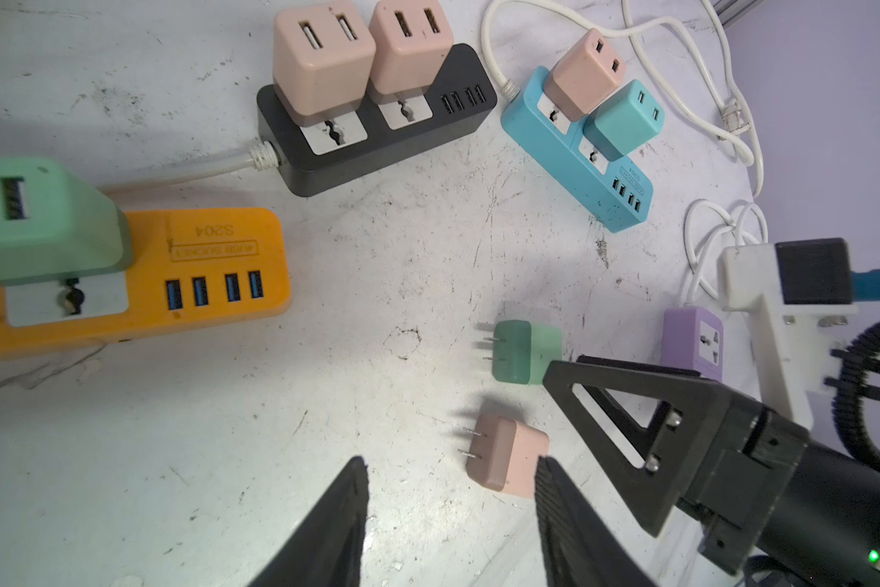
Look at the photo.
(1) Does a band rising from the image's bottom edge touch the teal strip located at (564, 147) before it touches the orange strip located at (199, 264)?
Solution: no
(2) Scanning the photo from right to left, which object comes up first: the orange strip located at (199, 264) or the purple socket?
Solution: the purple socket
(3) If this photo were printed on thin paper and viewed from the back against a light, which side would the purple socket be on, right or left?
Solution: left
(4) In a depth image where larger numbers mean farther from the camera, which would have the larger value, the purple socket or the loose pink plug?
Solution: the purple socket
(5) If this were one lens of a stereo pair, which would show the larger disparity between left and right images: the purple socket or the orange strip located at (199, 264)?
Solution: the orange strip
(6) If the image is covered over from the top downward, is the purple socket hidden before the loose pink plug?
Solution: yes
